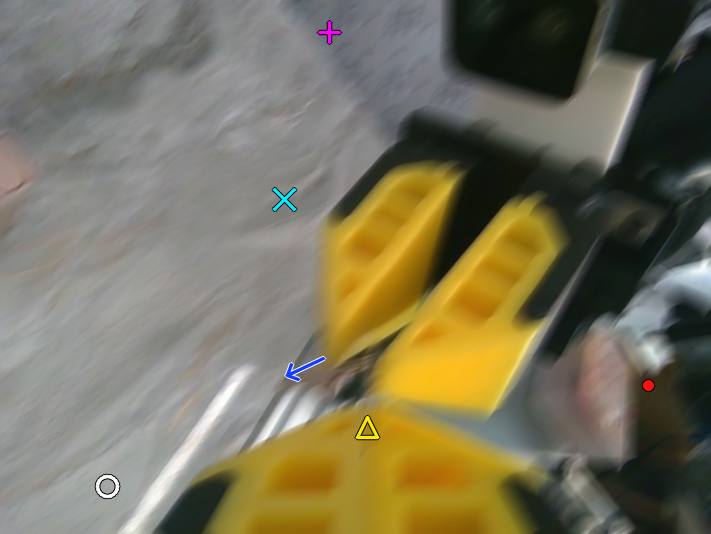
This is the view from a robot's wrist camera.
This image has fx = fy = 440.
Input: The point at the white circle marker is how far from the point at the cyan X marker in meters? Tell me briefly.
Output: Around 0.314 metres.
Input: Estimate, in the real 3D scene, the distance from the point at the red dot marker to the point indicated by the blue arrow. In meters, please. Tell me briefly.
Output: Somewhere around 3.443 metres.
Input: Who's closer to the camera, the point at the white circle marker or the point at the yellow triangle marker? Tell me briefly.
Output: Pretty sure it's the point at the yellow triangle marker.
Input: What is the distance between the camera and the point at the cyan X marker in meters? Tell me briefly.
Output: 0.496 metres.
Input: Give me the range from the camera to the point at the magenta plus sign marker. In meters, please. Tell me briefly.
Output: I'd say 0.646 metres.
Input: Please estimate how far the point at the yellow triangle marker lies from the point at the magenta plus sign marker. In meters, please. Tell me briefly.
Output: Looks like 0.684 metres.
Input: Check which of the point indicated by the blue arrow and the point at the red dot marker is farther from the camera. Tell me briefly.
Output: The point at the red dot marker is the farther one.
